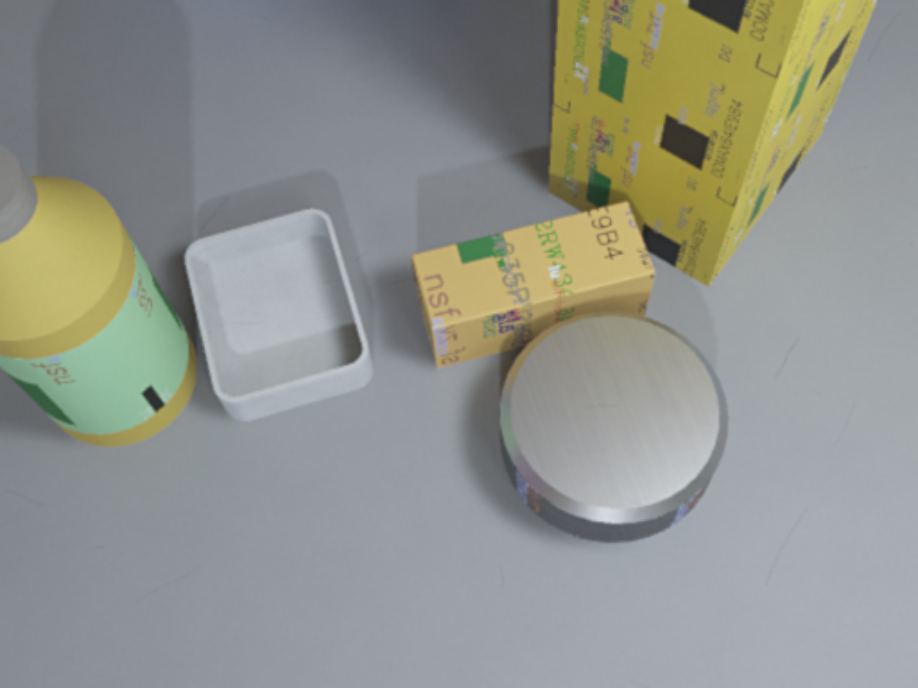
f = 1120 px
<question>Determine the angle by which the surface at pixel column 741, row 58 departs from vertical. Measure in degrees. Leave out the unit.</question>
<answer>0</answer>
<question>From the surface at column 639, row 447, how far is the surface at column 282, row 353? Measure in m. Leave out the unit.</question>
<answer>0.155</answer>
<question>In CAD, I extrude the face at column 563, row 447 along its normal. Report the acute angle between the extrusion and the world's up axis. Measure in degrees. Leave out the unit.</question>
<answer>0</answer>
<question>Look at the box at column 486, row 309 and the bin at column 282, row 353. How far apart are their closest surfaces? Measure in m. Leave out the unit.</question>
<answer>0.025</answer>
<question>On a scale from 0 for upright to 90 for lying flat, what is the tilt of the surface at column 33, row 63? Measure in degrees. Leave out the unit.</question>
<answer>90</answer>
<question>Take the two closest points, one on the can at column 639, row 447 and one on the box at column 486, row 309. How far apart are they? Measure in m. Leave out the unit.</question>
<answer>0.007</answer>
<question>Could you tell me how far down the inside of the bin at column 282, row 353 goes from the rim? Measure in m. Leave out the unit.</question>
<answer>0.018</answer>
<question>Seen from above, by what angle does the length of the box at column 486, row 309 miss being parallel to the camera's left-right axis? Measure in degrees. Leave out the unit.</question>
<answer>15</answer>
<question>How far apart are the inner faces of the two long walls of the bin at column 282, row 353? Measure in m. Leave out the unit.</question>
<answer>0.059</answer>
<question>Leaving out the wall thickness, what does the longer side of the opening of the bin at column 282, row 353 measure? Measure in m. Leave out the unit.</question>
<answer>0.074</answer>
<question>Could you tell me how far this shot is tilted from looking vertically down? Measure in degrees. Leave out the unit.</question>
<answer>25</answer>
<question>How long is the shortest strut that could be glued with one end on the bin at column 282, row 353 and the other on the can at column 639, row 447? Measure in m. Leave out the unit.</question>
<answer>0.057</answer>
